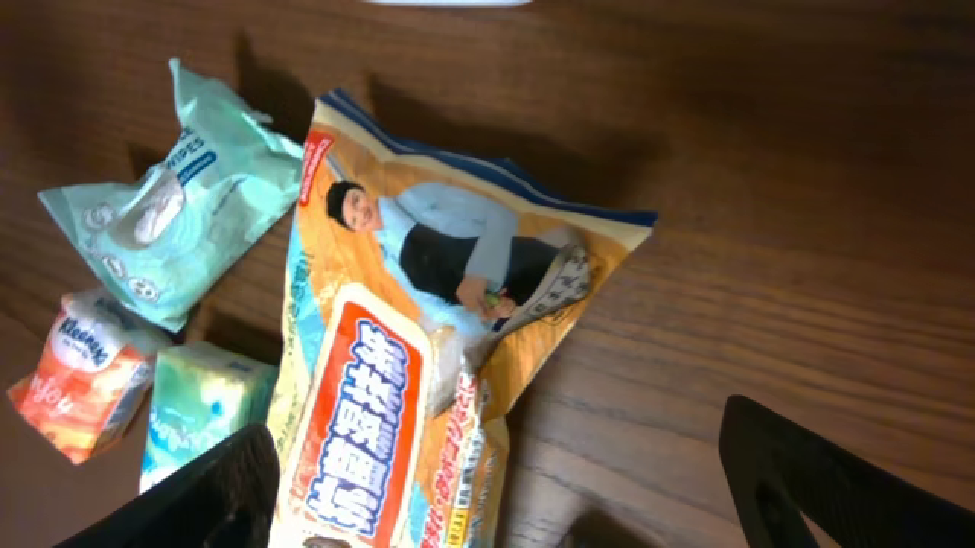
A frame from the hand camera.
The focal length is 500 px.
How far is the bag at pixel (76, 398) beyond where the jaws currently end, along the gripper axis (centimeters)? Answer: About 11.1 centimeters
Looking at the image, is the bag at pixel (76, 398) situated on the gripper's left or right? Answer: Left
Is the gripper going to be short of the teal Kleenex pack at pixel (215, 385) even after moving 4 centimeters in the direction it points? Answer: Yes
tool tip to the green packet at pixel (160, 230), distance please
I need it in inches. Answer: About 7.1 inches
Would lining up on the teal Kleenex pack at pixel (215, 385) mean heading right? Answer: No
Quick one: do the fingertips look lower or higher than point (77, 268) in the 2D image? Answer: Lower
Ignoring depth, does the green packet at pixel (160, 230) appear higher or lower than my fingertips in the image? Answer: Higher
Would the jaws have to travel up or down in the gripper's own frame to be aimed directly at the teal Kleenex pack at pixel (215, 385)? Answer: Down
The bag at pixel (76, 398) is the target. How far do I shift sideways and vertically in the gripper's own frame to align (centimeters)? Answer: Left: 19.2 centimeters, down: 7.8 centimeters
